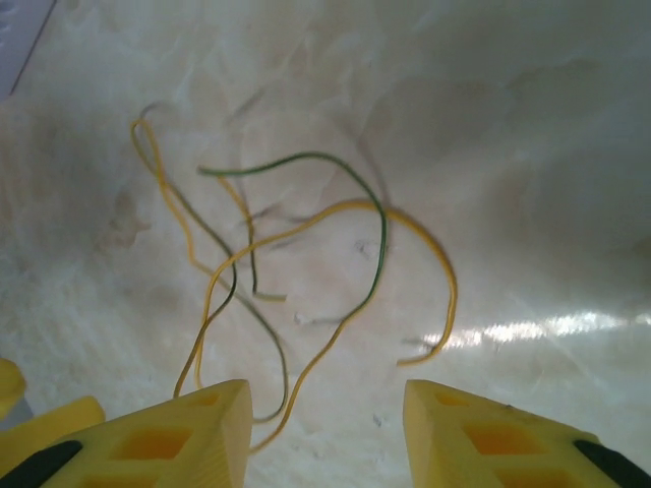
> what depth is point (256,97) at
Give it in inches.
It's roughly 5.7 in from the lens.
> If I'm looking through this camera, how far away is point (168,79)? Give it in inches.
It's about 6.7 in away.
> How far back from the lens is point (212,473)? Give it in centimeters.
6.6 cm or so.
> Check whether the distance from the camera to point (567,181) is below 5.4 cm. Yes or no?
no
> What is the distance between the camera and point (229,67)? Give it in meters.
That's 0.149 m.
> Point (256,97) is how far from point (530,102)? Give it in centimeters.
About 9.2 cm.
